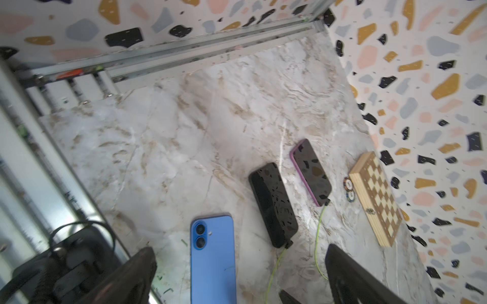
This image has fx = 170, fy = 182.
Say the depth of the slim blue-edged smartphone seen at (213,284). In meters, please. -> Maybe 0.258 meters.
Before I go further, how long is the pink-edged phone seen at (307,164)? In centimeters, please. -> I'd say 15.8 centimeters.
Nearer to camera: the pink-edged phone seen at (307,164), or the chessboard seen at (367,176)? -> That's the pink-edged phone.
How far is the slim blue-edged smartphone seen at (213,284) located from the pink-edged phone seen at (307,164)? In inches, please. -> Around 11.3 inches.
